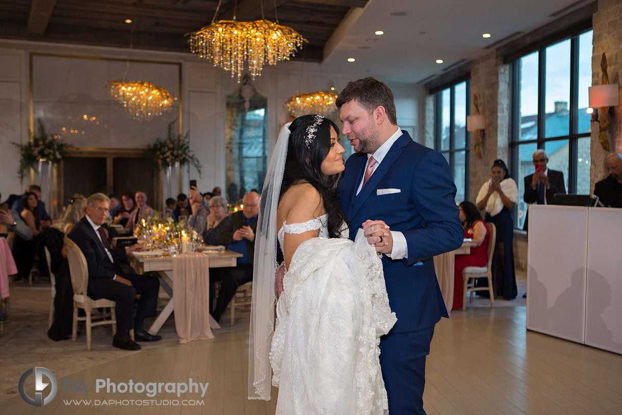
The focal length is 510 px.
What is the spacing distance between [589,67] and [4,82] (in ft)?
37.3

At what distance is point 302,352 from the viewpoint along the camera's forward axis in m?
2.18

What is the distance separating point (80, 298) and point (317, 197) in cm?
370

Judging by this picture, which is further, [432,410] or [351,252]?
[432,410]

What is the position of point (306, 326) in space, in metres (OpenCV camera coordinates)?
(-0.02, 0.50, 2.16)

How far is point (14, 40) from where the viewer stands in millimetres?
10953

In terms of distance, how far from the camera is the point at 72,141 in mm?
11594

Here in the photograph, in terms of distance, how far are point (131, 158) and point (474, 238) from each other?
28.3ft

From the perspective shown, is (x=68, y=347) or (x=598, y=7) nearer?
(x=68, y=347)

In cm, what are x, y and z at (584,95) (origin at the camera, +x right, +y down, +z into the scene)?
(437, -179, 820)

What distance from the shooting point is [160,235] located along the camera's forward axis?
6.07m

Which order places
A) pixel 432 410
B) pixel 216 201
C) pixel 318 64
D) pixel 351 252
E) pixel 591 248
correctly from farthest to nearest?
pixel 318 64 → pixel 216 201 → pixel 591 248 → pixel 432 410 → pixel 351 252

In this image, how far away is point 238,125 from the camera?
12.7 meters

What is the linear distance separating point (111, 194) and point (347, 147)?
19.9 ft

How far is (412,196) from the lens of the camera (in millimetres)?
2186

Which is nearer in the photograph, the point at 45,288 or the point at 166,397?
the point at 166,397

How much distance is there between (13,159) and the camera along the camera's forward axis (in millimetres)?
11156

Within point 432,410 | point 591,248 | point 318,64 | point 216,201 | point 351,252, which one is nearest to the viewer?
point 351,252

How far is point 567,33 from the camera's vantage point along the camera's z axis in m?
8.31

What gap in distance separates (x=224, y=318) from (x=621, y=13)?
6.57m

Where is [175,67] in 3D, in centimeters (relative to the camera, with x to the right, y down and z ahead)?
(-322, -332, 1217)

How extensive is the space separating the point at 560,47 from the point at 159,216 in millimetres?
7173

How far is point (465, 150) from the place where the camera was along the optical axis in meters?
12.0
